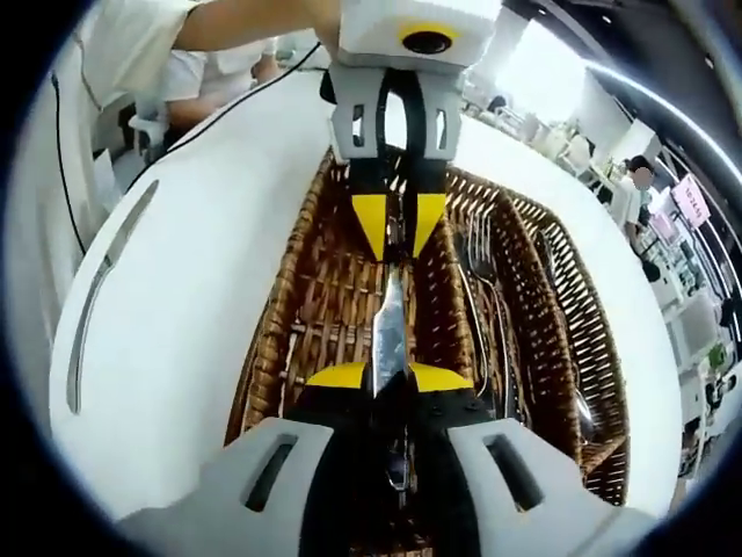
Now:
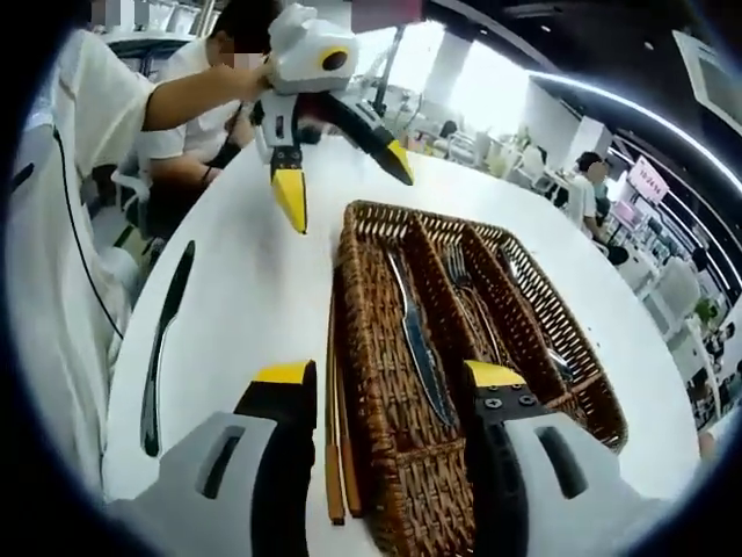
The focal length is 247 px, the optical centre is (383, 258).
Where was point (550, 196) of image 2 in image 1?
[593, 191]
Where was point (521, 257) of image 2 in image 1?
[564, 250]
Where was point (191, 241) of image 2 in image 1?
[155, 181]
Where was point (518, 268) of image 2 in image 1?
[559, 265]
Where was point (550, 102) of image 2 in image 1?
[603, 98]
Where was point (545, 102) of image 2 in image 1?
[599, 96]
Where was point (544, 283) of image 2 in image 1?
[588, 294]
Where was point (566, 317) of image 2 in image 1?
[606, 346]
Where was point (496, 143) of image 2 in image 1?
[545, 127]
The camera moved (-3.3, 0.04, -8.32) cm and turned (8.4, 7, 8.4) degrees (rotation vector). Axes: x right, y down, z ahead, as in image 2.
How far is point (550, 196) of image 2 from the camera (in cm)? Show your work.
In image 1: (593, 191)
Lens distortion: too large to triangulate
Estimated depth ≈ 281.2 cm
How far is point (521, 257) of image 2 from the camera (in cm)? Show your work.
In image 1: (564, 250)
Lens distortion: too large to triangulate
Estimated depth ≈ 32.0 cm
